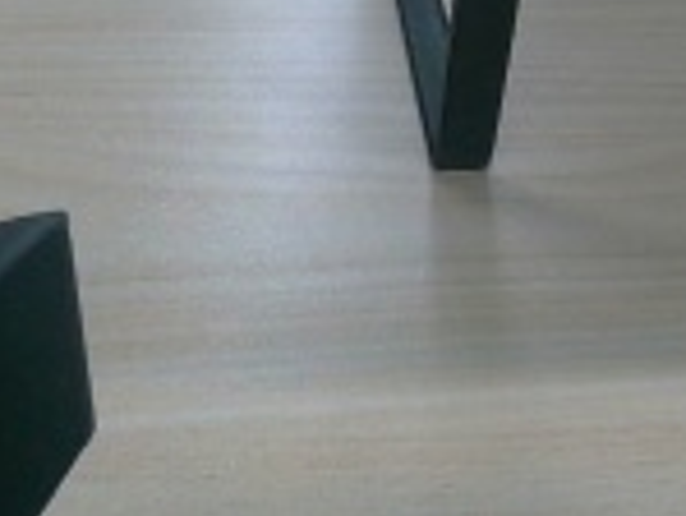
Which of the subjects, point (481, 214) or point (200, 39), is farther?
point (200, 39)

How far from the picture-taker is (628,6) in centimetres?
26.3

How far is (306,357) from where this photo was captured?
16.1 centimetres

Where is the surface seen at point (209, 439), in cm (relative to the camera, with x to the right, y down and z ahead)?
(-1.8, 2.5, 14.8)

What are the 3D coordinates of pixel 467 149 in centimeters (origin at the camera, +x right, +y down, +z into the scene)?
(2.5, -2.2, 19.7)

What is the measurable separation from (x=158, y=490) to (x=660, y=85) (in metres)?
0.154

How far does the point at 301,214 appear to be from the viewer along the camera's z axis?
7.38 inches

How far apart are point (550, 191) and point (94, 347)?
0.091m

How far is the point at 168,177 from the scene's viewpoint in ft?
0.639

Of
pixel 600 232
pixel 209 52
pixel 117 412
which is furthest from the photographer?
pixel 209 52

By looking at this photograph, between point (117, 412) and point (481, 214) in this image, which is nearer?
point (117, 412)

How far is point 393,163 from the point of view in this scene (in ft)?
0.662

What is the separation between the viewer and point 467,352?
16.2 centimetres

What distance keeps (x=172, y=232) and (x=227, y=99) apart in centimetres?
4.6

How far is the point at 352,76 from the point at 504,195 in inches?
2.07

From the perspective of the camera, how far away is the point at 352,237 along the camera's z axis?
0.602 ft

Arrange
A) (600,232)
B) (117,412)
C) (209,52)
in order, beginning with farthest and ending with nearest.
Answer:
(209,52), (600,232), (117,412)

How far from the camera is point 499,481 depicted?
0.471ft

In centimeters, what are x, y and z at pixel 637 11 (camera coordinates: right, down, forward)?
(8.1, -6.7, 26.2)

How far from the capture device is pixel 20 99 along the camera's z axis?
0.212 metres

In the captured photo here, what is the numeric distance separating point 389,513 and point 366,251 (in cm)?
5.5

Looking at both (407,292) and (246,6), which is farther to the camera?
(246,6)

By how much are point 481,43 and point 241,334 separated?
6.7 centimetres
